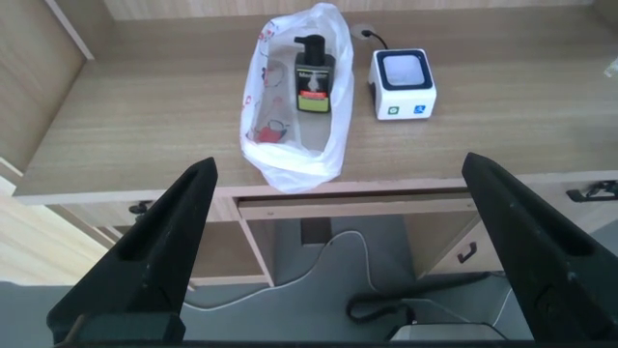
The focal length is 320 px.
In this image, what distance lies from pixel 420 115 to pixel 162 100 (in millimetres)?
471

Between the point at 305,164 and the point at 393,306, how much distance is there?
814 mm

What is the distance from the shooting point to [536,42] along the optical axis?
0.689 meters

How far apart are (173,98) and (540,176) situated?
64.6cm

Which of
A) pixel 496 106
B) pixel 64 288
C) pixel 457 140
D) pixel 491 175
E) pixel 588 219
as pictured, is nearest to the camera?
pixel 491 175

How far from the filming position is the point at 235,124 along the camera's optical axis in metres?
0.561

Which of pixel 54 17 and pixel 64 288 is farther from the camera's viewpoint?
pixel 64 288

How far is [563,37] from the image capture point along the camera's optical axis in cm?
69.8

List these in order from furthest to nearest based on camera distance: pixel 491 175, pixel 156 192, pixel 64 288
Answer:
1. pixel 64 288
2. pixel 156 192
3. pixel 491 175

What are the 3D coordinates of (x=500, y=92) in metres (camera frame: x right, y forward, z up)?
(0.369, 0.602, 0.172)

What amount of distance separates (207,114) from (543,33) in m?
0.753

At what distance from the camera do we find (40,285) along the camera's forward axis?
3.767ft

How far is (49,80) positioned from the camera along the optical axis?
0.586 m

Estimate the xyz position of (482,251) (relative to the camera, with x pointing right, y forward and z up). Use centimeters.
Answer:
(47.0, 85.2, -18.5)

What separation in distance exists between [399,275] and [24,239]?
3.526 feet

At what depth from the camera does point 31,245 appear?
0.789m

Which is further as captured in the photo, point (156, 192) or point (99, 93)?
point (99, 93)

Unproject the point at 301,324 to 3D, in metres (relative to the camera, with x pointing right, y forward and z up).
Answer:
(-0.017, 1.038, -0.459)

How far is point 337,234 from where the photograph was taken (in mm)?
1210

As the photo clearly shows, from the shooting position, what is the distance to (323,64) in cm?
49.3

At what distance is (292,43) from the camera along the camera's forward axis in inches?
24.34

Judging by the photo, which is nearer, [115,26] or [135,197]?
[135,197]

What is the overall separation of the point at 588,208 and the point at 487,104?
33.2cm
